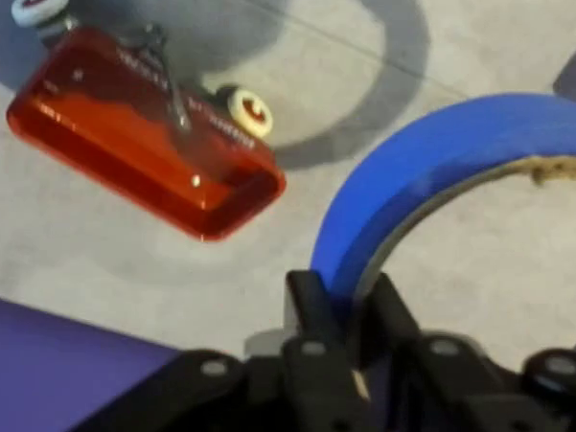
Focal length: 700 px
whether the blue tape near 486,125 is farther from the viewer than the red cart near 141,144 nope
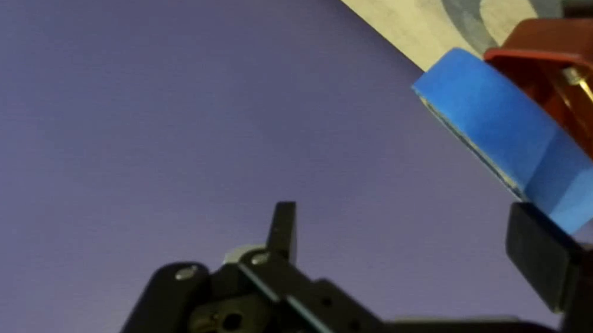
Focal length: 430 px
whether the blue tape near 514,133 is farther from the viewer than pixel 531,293 nope
